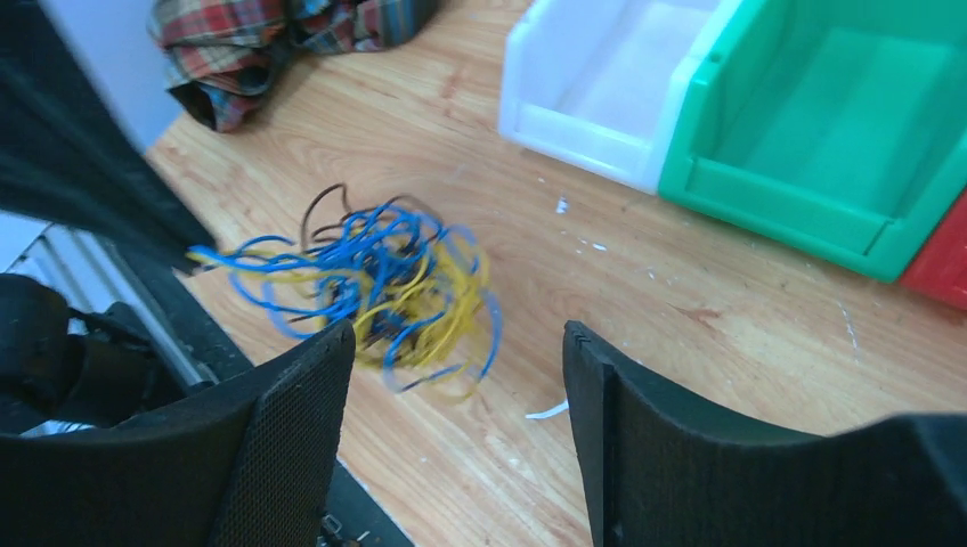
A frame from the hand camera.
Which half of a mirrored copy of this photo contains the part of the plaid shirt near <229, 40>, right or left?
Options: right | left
right
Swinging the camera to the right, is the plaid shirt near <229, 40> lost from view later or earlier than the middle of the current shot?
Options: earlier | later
earlier
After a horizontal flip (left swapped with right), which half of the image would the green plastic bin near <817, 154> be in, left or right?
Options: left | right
left
